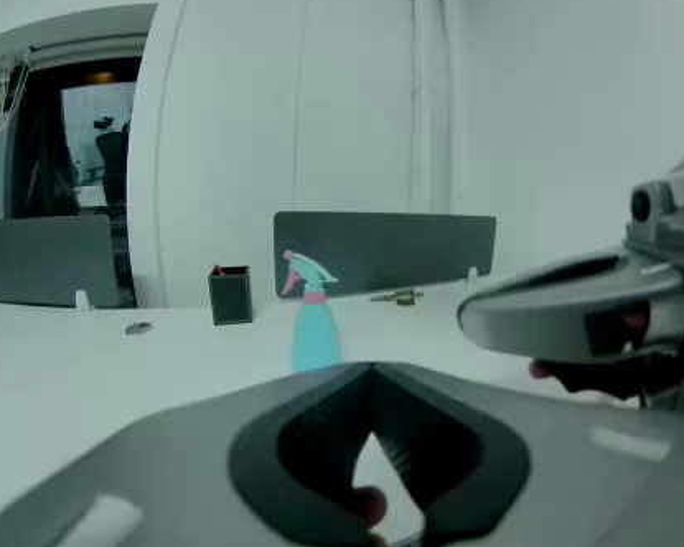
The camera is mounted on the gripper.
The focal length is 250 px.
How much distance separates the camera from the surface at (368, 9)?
Its depth is about 69.4 centimeters.
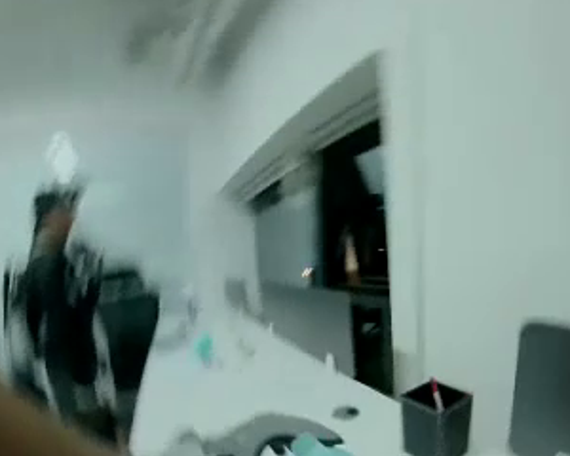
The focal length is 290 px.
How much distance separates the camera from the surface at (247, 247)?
Its depth is about 273.7 centimeters.
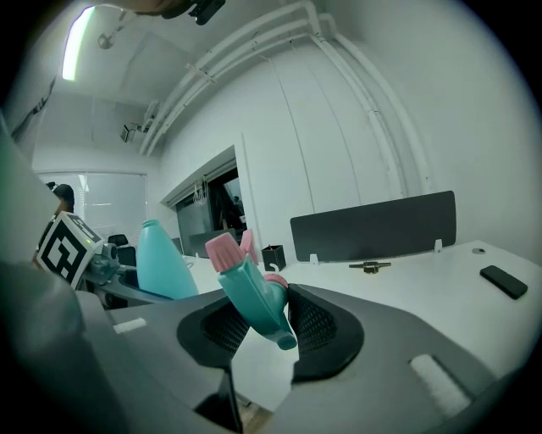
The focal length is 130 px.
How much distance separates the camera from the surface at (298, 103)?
Its depth is about 77.0 centimeters.
